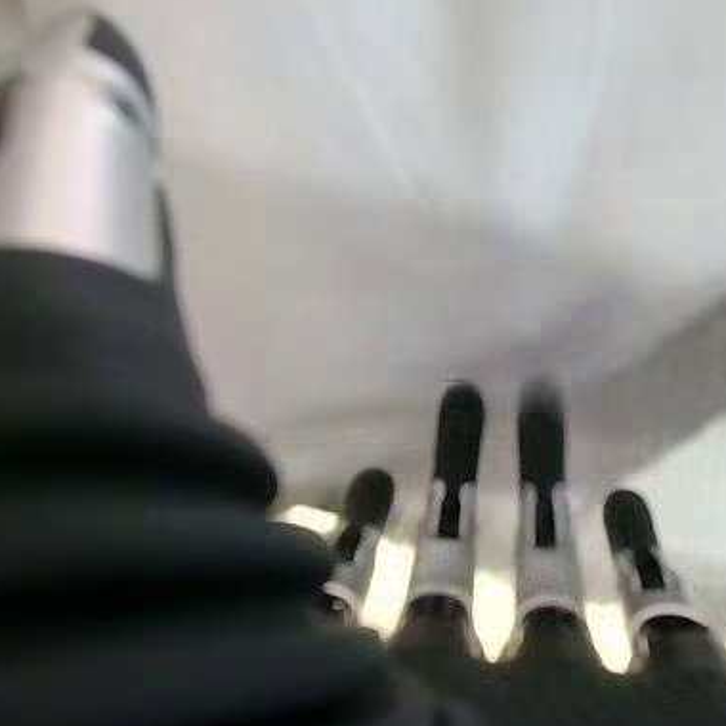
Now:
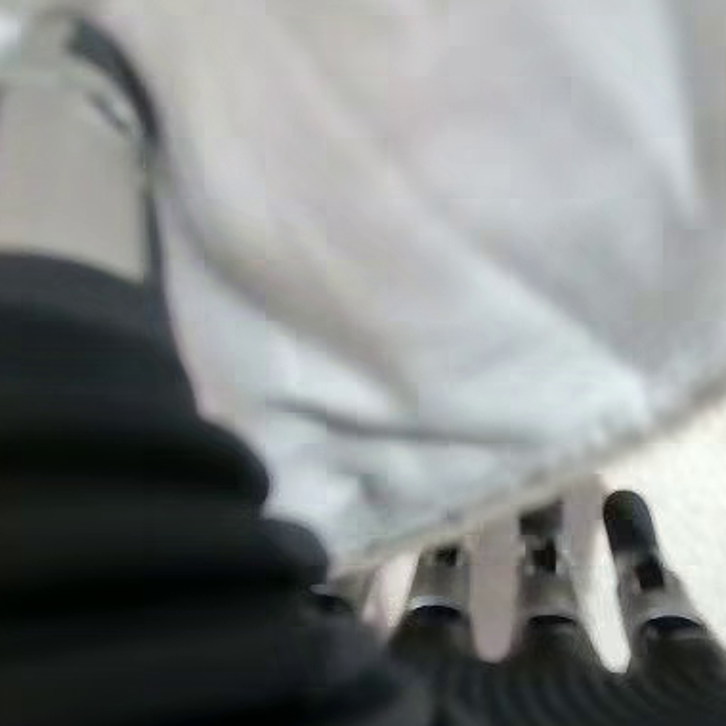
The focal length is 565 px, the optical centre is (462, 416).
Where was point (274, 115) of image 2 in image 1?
out of view
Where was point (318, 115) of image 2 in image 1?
out of view
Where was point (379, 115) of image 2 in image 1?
out of view
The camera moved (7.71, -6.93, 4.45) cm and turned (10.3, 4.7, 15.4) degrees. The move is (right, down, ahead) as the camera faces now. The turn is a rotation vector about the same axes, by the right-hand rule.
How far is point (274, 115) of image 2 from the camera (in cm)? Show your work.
In image 1: out of view, so can't triangulate
Depth ≈ 13.1 cm
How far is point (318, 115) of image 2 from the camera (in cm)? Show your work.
In image 1: out of view, so can't triangulate
Depth ≈ 13.2 cm
